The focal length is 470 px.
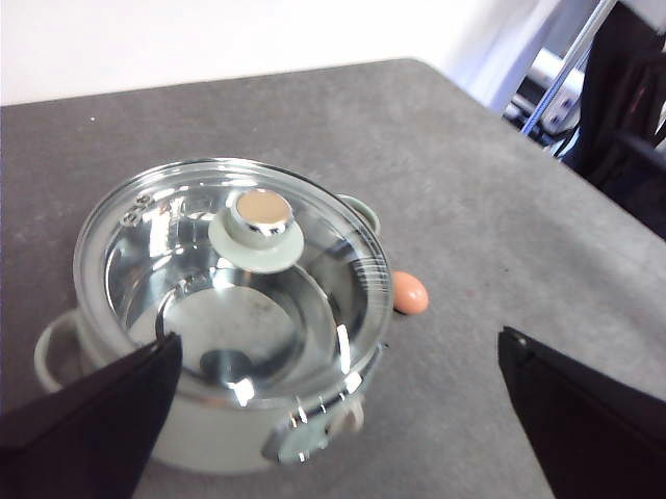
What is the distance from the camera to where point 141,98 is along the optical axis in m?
0.690

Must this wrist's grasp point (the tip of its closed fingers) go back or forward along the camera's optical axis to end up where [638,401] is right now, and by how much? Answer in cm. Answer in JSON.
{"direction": "back", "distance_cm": 4.4}

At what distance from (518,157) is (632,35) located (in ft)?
1.918

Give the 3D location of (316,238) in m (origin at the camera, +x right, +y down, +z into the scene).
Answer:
(-0.023, -0.011, 0.455)

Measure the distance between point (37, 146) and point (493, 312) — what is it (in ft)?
1.962

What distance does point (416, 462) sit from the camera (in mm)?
444

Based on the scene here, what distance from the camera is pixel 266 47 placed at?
0.801 metres

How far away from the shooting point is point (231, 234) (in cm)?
33.1

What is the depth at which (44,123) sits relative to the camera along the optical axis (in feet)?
1.977

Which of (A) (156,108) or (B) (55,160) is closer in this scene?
(B) (55,160)

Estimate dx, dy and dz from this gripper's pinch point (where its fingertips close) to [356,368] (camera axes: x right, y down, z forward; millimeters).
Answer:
(12, 60, 214)

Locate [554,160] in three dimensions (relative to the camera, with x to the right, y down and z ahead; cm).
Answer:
(41.6, -17.5, 92.5)

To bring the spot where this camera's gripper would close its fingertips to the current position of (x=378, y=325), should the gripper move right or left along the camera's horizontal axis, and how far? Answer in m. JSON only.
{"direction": "right", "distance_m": 0.030}

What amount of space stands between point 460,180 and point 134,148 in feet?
1.621

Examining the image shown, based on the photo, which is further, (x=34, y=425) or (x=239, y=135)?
(x=239, y=135)

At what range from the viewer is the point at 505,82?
4.864 ft

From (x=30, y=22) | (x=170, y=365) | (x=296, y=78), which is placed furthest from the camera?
(x=296, y=78)

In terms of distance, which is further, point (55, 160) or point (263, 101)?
point (263, 101)

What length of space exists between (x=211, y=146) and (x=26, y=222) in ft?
0.819

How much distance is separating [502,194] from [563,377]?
28.80 inches

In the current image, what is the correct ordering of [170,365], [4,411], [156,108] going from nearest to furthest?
1. [170,365]
2. [4,411]
3. [156,108]

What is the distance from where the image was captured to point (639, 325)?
2.180 feet

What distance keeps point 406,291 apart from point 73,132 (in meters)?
0.464

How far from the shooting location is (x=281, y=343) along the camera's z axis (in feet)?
1.542

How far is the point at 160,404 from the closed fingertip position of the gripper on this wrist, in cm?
4.8

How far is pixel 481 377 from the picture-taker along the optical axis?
529 millimetres

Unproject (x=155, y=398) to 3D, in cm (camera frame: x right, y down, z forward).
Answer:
(-4.4, 3.6, 11.4)
